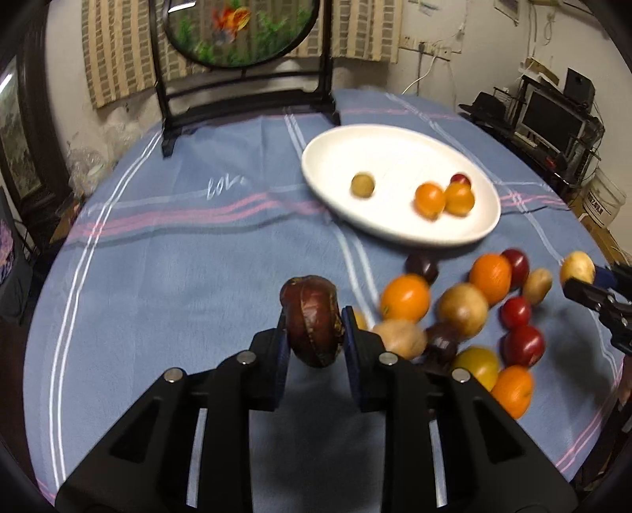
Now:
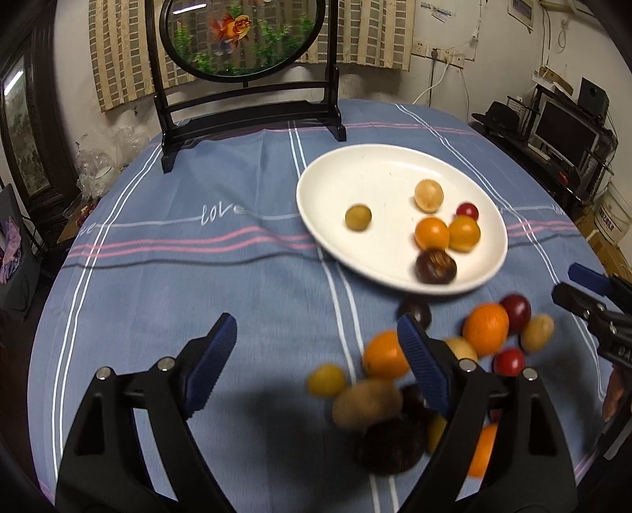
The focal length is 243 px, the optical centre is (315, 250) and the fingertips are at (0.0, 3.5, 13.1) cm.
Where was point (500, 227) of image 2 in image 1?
[492, 194]
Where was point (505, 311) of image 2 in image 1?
[507, 260]
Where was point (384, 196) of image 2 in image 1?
[384, 167]
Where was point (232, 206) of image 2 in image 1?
[239, 178]
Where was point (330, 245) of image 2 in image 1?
[341, 204]
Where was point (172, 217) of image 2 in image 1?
[178, 191]
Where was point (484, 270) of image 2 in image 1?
[481, 228]
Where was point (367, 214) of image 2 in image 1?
[370, 183]
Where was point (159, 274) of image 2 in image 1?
[167, 244]
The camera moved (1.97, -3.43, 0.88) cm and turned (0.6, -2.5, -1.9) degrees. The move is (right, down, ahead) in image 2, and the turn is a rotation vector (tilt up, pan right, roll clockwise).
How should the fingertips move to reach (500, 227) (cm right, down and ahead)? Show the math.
Same point in image 1: (492, 194)
Lens distortion: too large to triangulate
Depth ~ 22.9 cm
Right of the camera ~ 22.2 cm
Down from the camera ~ -2.7 cm
From the fingertips = (right, down, depth) - fingertips = (22.2, -2.7, 22.9) - (0.0, 3.5, 13.1) = (22.2, -6.2, 9.8) cm
Between the fingers? no
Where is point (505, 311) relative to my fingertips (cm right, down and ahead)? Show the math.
Same point in image 1: (507, 260)
Lens distortion: too large to triangulate
Depth ~ 15.1 cm
Right of the camera ~ 15.7 cm
Down from the camera ~ 5.1 cm
From the fingertips = (right, down, depth) - fingertips = (15.7, 5.1, 15.1) - (0.0, 3.5, 13.1) = (15.7, 1.6, 2.0) cm
Between the fingers? no
